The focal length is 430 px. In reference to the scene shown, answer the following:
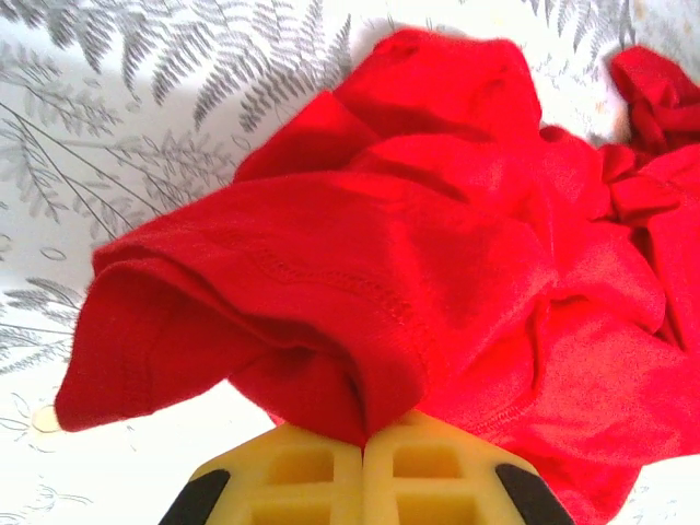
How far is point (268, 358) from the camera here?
0.293 ft

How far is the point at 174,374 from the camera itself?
93 mm

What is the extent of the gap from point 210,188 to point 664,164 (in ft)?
1.01

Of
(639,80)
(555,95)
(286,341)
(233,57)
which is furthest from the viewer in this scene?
(639,80)

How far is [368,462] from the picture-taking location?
6.6cm

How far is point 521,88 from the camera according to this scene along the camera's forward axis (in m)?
0.23

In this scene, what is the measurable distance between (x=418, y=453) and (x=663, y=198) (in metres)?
0.29

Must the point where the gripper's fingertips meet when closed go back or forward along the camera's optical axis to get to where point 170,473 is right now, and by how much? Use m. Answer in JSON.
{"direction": "forward", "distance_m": 0.078}

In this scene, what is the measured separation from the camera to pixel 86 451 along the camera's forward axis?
160 mm

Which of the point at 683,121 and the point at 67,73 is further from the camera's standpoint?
the point at 683,121

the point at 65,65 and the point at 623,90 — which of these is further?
the point at 623,90

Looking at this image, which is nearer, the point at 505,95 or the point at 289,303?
the point at 289,303

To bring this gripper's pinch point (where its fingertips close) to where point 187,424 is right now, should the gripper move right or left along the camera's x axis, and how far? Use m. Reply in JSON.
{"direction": "left", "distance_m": 0.071}

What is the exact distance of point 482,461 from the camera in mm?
65

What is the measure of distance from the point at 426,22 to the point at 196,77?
14.6cm

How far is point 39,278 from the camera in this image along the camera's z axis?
15.9 cm

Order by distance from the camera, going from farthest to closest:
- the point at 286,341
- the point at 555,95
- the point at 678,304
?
1. the point at 555,95
2. the point at 678,304
3. the point at 286,341

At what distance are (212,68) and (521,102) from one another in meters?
0.15

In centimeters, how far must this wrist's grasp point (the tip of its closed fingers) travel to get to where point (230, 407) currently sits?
11.1

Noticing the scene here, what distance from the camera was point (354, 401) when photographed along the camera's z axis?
8.1cm

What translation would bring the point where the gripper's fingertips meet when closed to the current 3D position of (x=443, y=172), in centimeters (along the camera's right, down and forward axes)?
(3.2, -6.9, 6.9)

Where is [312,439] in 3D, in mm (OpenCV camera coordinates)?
(-7, 30, 73)

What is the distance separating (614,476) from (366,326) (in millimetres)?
260

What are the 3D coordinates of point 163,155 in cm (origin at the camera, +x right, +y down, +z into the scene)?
(-8.2, -4.6, 18.3)

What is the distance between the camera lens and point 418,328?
0.09 m

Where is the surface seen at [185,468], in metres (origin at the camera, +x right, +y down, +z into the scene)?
(-0.070, 0.085, 0.175)

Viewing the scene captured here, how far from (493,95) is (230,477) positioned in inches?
8.50
